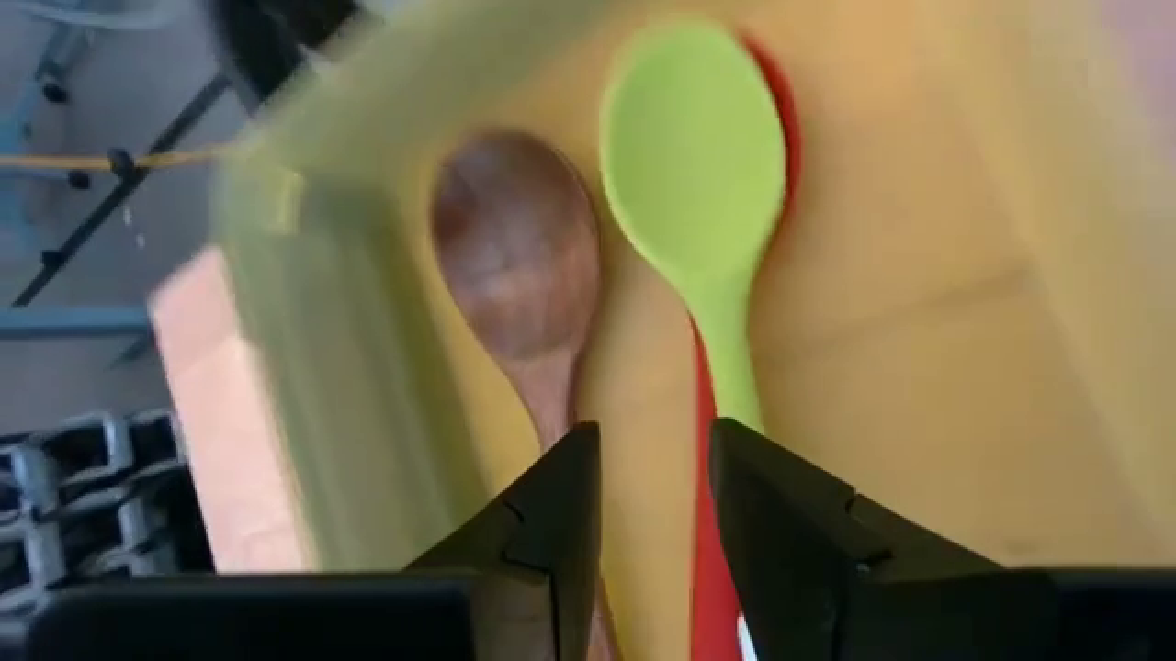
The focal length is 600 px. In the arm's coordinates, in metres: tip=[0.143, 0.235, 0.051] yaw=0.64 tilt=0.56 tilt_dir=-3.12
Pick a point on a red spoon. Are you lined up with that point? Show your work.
Red spoon: at (701, 397)
Where the gripper would land: (719, 405)
Offset right in the image ≈ -0.009 m
Offset up in the image ≈ -0.001 m
Image right, in the arm's axes = (cos(yaw), sin(yaw)) = (cos(0.64), sin(0.64)) = (0.802, 0.597)
Image up, in the arm's axes = (-sin(yaw), cos(yaw)) = (-0.597, 0.802)
Move = offset right · image right + offset up · image up = -0.009 · (0.802, 0.597) + (-0.001) · (-0.597, 0.802) = (-0.007, -0.006) m
Target = tip + move = (0.143, 0.235) + (-0.007, -0.006) = (0.136, 0.229) m
Distance to move = √((-0.007)² + (-0.006)²) = 0.009 m
Lined up (within 0.02 m)? 0.009 < 0.02, so yes
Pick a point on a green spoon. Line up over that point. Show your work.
Green spoon: at (699, 175)
Where the gripper would land: (719, 405)
Offset right in the image ≈ -0.006 m
Offset up in the image ≈ 0.059 m
Image right, in the arm's axes = (cos(yaw), sin(yaw)) = (cos(0.64), sin(0.64)) = (0.802, 0.597)
Image up, in the arm's axes = (-sin(yaw), cos(yaw)) = (-0.597, 0.802)
Move = offset right · image right + offset up · image up = -0.006 · (0.802, 0.597) + 0.059 · (-0.597, 0.802) = (-0.040, 0.044) m
Target = tip + move = (0.143, 0.235) + (-0.040, 0.044) = (0.103, 0.279) m
Distance to move = √((-0.040)² + 0.044²) = 0.059 m
Already lined up (within 0.02 m)? 0.059 ≥ 0.02, so no
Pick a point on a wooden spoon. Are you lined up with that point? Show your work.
Wooden spoon: at (524, 257)
Where the gripper would land: (719, 405)
Offset right in the image ≈ -0.063 m
Offset up in the image ≈ 0.042 m
Image right, in the arm's axes = (cos(yaw), sin(yaw)) = (cos(0.64), sin(0.64)) = (0.802, 0.597)
Image up, in the arm's axes = (-sin(yaw), cos(yaw)) = (-0.597, 0.802)
Move = offset right · image right + offset up · image up = -0.063 · (0.802, 0.597) + 0.042 · (-0.597, 0.802) = (-0.076, -0.004) m
Target = tip + move = (0.143, 0.235) + (-0.076, -0.004) = (0.067, 0.231) m
Distance to move = √((-0.076)² + (-0.004)²) = 0.076 m
Lined up (within 0.02 m)? 0.076 ≥ 0.02, so no
